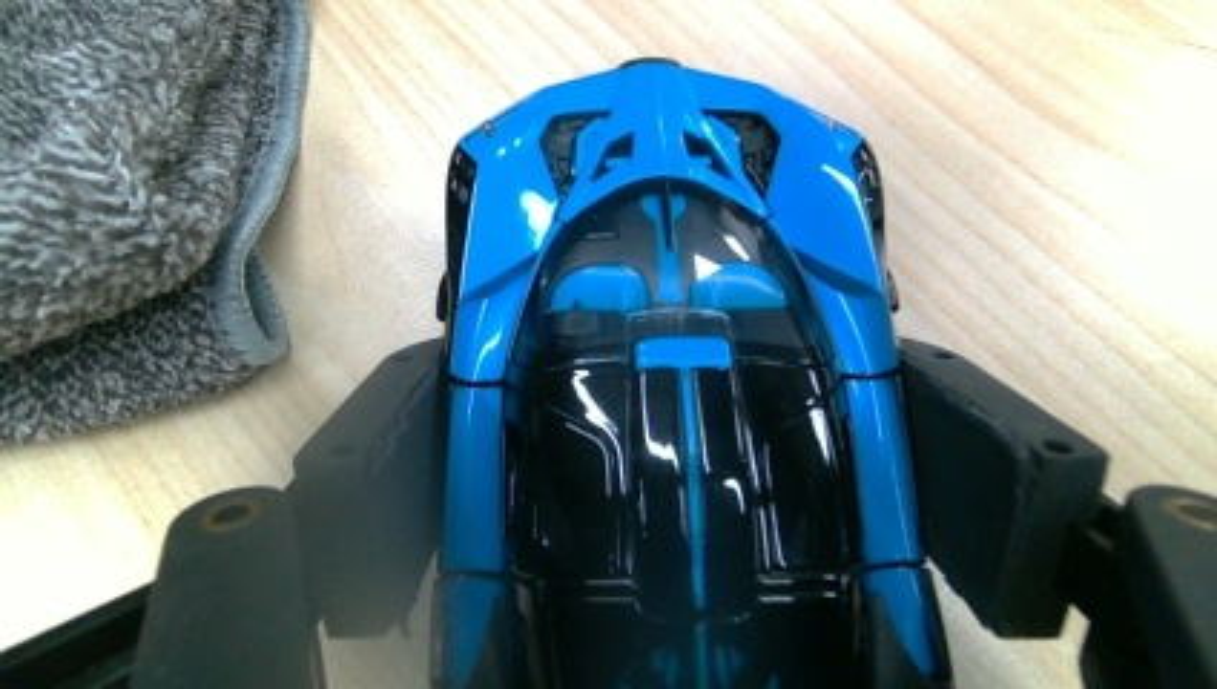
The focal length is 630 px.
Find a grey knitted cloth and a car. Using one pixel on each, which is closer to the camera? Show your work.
Grey knitted cloth: pixel (153, 87), depth ≈ 10.3 cm
Car: pixel (681, 538), depth ≈ 6.8 cm
Comparison: 6.8 < 10.3
Closer: car
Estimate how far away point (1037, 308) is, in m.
0.112
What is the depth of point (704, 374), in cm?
7.3
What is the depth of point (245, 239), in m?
0.111
